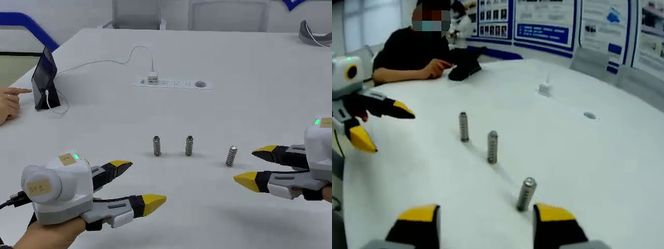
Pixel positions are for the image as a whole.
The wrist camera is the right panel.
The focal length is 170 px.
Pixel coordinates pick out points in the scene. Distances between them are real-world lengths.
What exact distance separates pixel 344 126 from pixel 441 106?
11.45 inches

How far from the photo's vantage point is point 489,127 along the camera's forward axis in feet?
1.189

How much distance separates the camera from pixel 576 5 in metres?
1.619

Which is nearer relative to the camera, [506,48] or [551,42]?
[551,42]

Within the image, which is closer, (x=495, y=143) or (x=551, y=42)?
(x=495, y=143)

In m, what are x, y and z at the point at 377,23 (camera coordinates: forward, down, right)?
(2.832, -2.580, -2.950)

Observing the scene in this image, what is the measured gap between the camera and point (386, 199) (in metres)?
0.185

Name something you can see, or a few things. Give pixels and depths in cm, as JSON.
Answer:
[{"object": "seated person", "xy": [421, 49], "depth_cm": 75.7}]

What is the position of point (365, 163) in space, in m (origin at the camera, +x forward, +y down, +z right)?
(0.234, 0.073, -0.243)

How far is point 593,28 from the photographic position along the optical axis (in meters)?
1.599

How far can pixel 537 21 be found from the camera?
221.9 centimetres

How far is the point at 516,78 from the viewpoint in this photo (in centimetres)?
69.6

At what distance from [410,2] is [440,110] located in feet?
15.169

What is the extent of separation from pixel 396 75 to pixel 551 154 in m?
0.709

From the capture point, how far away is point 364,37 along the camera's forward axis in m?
2.776

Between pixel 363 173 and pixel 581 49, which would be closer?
pixel 363 173

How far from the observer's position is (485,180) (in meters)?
0.237

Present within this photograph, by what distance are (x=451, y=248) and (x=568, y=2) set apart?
257.6cm
